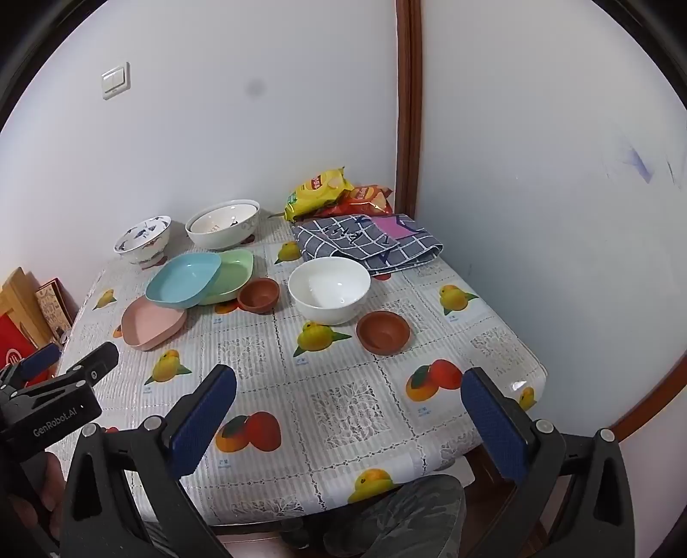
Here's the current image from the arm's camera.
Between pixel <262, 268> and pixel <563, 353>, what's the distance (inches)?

roughly 25.1 inches

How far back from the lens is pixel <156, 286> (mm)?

401 millimeters from the camera.

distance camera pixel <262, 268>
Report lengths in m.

About 0.514 meters.

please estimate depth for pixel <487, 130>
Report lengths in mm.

Its depth is about 437 millimeters.

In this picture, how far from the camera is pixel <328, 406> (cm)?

I'd say 30.0 centimeters.

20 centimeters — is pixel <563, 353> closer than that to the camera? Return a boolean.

False

